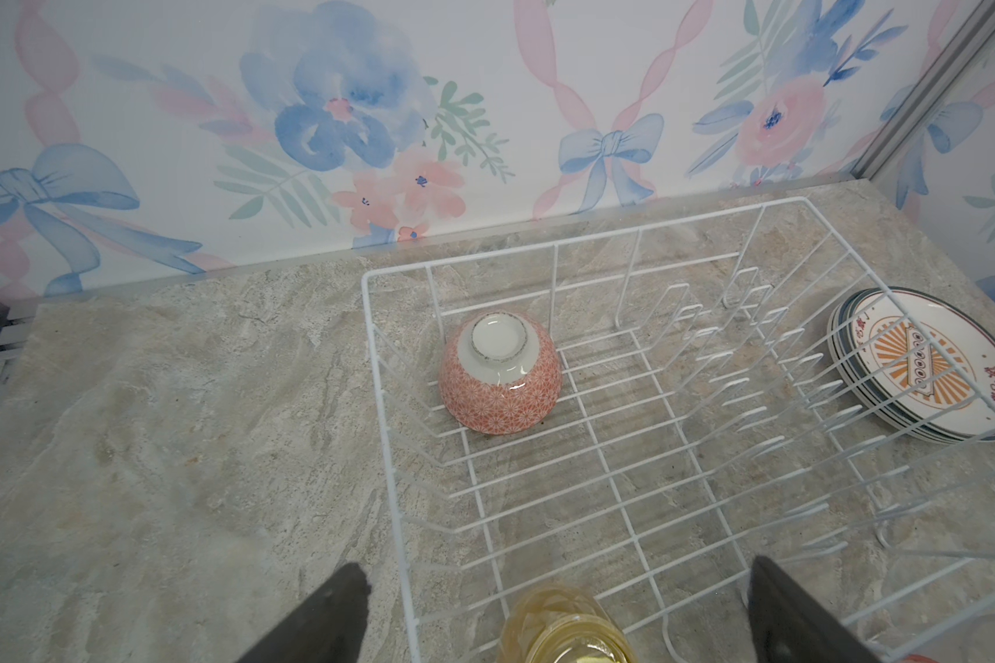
For horizontal centring in the photo, must the dish rack at (708,452) travel left or right?
Left.
If the dish rack at (708,452) were picked up and set down at the pink-red patterned bowl at (498,374), which way would it have moved across the image: left or right?
Left.
Quick check: if the gripper pushes 0.4 meters straight ahead, do the fingertips go beyond the dish rack at (708,452)? Write 1 for yes and 0 for no.
1
